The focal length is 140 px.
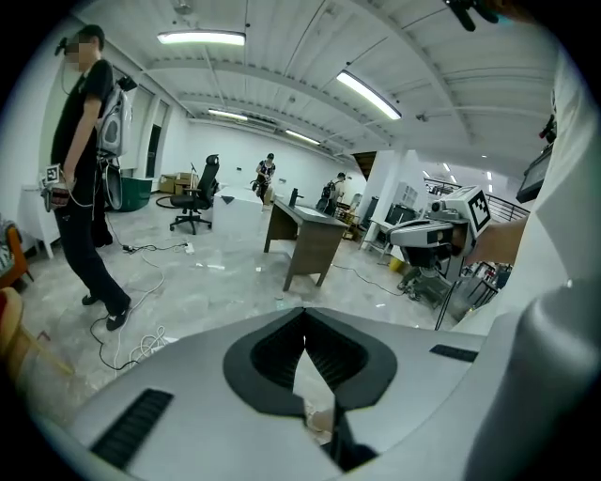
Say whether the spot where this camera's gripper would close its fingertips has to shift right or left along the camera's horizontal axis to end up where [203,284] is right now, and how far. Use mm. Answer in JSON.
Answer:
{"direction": "left", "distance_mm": 867}

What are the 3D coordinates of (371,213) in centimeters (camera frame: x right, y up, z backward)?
(195.2, 70.8, -374.5)

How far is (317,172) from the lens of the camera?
5.43m

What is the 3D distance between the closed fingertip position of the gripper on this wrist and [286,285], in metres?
1.26

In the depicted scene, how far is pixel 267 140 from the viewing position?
175.53 inches

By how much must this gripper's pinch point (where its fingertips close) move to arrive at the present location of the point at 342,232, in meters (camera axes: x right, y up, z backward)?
(0.368, 0.112, -1.191)

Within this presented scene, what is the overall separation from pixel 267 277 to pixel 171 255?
1.08 metres

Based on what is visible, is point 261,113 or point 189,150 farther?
point 189,150

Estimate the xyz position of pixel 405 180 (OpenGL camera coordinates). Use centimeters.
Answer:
(331.2, 186.7, -379.9)

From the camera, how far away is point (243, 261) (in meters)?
1.56

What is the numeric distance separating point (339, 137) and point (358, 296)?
4.77 meters

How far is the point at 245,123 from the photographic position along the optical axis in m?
3.80

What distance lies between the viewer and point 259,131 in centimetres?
412.3

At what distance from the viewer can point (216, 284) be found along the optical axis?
1120 mm

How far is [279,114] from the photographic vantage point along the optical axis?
323.2cm

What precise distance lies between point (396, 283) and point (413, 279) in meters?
0.29

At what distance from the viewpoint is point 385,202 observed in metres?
3.01

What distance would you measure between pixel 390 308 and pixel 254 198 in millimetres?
2514

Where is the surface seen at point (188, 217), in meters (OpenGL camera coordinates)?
(-1.724, 0.323, -1.805)

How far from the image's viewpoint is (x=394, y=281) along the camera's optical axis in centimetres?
216.0

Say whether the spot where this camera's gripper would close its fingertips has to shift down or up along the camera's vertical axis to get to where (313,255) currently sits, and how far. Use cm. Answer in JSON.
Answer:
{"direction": "down", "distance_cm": 9.3}

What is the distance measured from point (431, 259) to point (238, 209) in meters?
2.19

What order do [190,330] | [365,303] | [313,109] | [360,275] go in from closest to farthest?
1. [190,330]
2. [365,303]
3. [360,275]
4. [313,109]

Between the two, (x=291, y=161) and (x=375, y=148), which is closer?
(x=375, y=148)

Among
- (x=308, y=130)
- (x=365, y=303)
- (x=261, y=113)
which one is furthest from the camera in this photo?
(x=308, y=130)

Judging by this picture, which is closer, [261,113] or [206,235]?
[206,235]

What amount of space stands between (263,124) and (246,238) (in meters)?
4.29
